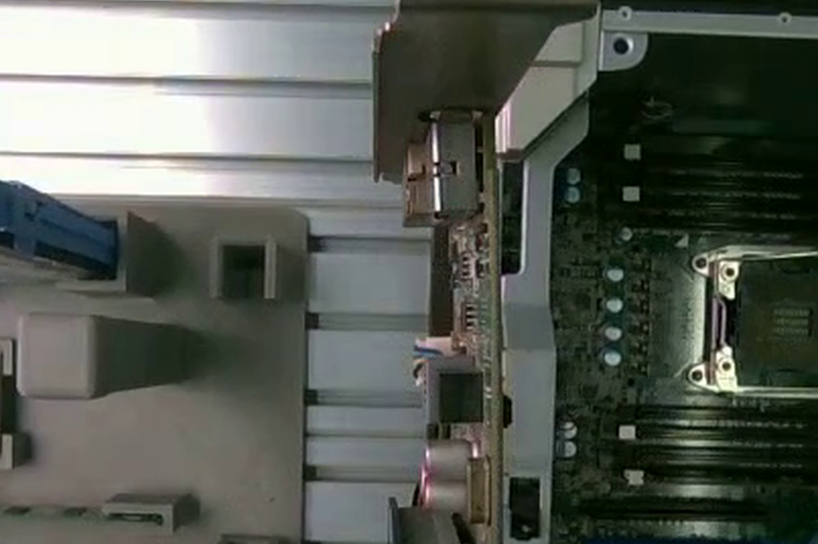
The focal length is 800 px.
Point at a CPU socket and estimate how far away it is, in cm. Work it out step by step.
Position in the image: (792, 311)
Endpoints: (782, 397), (788, 250)
Size in the image = √((788 − 782)² + (397 − 250)²) = 147 px
Physical size ≈ 7.3 cm
Depth = focal length × physical size ÷ size in the image = 800 × 7.3 ÷ 147 = 39.7 cm
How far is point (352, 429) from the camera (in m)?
0.418
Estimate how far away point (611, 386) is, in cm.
39.8
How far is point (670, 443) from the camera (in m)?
0.397
